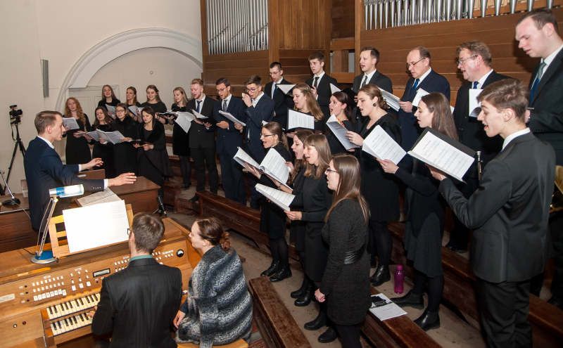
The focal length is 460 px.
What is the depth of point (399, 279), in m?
3.820
